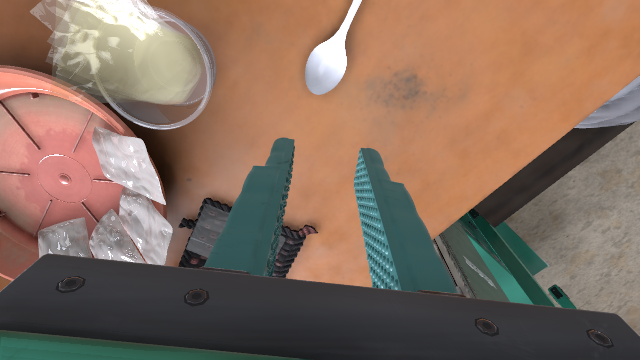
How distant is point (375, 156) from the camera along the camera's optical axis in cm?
19.1

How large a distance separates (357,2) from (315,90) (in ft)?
0.277

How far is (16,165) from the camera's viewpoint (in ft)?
1.263

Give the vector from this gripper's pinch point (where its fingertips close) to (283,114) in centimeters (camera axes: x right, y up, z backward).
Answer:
(-4.0, 5.6, -15.6)

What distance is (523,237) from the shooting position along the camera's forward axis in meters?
1.298

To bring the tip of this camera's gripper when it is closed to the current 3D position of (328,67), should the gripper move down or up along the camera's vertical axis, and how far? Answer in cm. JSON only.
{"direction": "up", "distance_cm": 9.8}

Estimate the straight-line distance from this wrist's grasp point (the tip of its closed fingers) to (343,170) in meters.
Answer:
0.182

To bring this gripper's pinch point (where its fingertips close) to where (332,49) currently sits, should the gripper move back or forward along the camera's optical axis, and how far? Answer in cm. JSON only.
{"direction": "forward", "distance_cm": 12.5}

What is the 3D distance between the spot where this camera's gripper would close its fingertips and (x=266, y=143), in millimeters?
181

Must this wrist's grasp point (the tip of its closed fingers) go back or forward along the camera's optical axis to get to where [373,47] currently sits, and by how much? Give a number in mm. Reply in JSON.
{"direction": "forward", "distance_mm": 128}

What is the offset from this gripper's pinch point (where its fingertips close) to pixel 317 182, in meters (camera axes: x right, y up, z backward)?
(-0.006, -0.013, -0.187)

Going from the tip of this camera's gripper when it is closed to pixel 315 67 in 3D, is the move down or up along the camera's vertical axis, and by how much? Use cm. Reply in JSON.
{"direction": "up", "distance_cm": 9.7}

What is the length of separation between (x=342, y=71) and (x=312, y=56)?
31 mm

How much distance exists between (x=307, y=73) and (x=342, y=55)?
37mm

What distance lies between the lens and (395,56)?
1.113 feet

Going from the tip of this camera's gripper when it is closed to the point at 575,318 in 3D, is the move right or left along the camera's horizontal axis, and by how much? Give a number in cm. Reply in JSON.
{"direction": "right", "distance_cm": 5.3}

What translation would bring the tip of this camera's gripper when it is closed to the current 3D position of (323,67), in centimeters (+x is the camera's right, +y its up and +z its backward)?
(0.0, 9.8, -13.5)

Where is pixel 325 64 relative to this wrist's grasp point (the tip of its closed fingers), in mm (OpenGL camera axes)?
(2, 100, -134)

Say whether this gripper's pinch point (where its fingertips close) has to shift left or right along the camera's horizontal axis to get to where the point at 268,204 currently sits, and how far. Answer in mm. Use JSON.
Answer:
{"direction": "left", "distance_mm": 21}

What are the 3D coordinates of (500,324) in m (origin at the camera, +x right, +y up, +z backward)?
(0.037, -0.030, -0.074)
